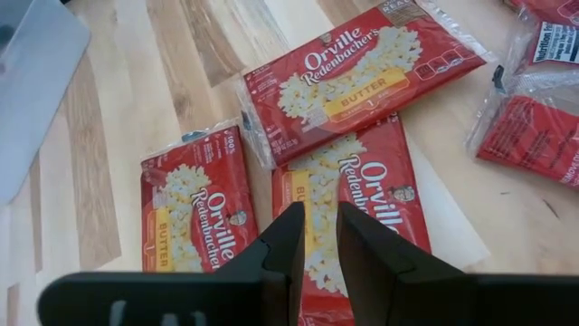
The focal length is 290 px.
### How far into the scene is the spot at pixel (396,77), counting from the camera? Round it.
It's 8 in away.

### how far apart the spot at pixel (327,234) and the spot at pixel (396,77)
Round it.
~5 in

### 9.3 in: is the spot at pixel (203,40) farther than that from the camera?
Yes

### What depth would a depth sensor at the camera report for the spot at pixel (327,234)? Round it.
8 in, roughly.

### Range to the spot at pixel (440,69)? Round it.
The depth is 8 in.

### Say which is more distant from the camera: the spot at pixel (213,241) or the spot at pixel (108,143).
The spot at pixel (108,143) is farther.

### i need the depth for the spot at pixel (495,238)
Round it.
Close to 7 in.

